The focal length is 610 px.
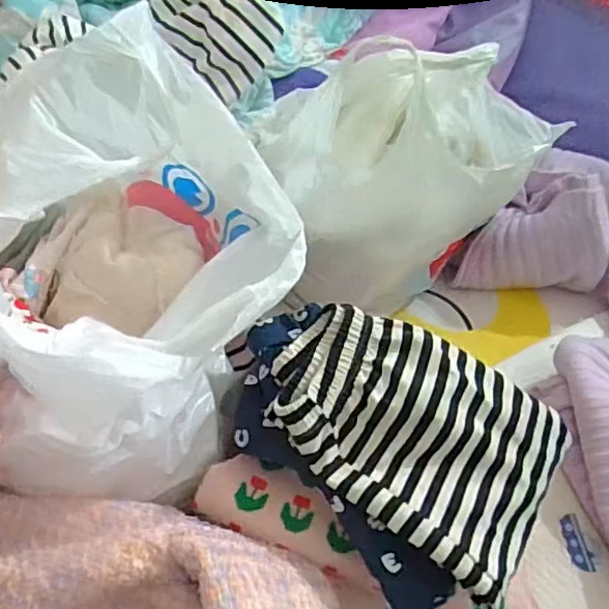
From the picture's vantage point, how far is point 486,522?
443 mm

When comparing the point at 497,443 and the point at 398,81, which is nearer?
the point at 497,443

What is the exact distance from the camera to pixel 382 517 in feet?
1.423

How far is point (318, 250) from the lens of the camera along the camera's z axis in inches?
24.51

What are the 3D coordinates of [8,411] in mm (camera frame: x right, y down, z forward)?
(-213, 77, 437)

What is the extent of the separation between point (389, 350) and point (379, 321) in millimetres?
29

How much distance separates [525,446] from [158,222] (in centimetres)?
39.4

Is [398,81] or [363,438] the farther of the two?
[398,81]

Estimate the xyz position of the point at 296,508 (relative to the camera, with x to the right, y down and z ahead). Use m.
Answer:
(-0.006, 0.165, 0.490)

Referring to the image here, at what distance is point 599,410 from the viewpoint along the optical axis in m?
0.571

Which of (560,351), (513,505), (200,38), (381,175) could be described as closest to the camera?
(513,505)

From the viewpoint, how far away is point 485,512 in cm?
44.7

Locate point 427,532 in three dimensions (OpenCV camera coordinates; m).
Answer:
(0.086, 0.160, 0.425)

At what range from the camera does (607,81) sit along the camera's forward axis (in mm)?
839

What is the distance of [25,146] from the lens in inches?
17.33

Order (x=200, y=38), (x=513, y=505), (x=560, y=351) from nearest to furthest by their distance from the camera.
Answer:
1. (x=513, y=505)
2. (x=560, y=351)
3. (x=200, y=38)

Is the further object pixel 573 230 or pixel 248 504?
pixel 573 230

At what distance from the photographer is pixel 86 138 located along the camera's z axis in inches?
22.80

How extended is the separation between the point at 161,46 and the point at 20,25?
1.144 feet

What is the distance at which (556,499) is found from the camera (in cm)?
57.9

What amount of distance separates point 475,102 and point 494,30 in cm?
37.4

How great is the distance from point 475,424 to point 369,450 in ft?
0.286

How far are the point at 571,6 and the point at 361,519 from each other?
2.576 ft
